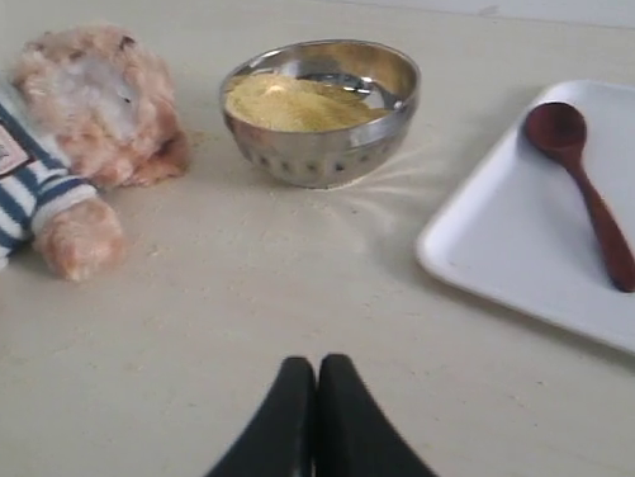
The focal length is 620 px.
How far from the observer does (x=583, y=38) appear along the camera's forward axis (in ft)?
1.942

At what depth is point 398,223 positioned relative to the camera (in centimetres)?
40.8

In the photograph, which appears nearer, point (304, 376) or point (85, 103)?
point (304, 376)

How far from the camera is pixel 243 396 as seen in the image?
1.035 ft

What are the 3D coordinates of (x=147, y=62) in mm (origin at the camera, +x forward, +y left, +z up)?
(409, 111, 115)

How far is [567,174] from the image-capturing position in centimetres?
42.8

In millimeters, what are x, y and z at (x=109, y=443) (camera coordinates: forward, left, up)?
(303, 100, -98)

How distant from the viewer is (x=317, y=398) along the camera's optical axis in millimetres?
98

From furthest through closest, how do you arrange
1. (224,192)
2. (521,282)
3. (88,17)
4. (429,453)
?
(88,17) > (224,192) > (521,282) > (429,453)

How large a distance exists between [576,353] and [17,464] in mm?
277

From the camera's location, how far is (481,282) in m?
0.359

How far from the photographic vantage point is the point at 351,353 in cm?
33.0

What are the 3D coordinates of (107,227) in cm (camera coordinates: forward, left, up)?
(38.7, 13.0, 0.7)

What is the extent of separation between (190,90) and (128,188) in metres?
0.157

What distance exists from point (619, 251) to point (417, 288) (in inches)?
4.52

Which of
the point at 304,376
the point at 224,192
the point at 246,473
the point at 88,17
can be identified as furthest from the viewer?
the point at 88,17

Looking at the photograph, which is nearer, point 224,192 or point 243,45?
point 224,192

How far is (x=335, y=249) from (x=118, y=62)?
0.185 meters

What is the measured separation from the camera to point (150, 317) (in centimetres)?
36.4

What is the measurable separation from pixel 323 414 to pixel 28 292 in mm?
346

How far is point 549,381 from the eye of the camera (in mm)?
306

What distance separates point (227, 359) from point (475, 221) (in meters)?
0.180

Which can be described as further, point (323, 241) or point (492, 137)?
point (492, 137)
